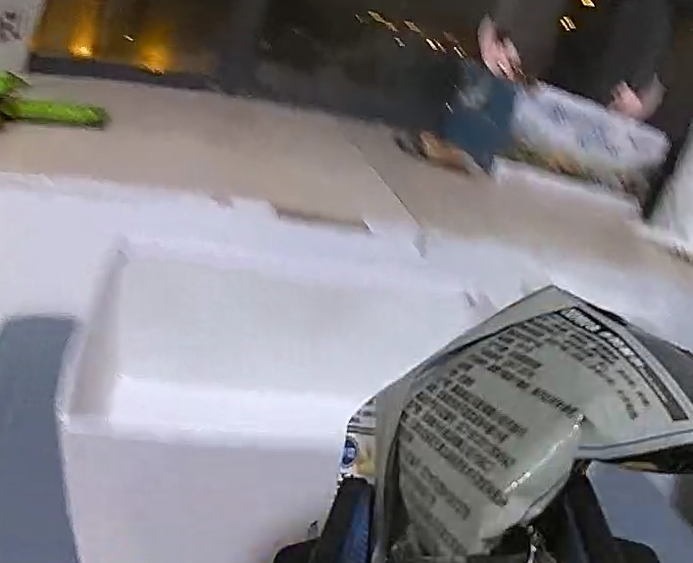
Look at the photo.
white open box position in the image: [243, 365]
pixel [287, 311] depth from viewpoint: 0.46 meters.
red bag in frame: No.
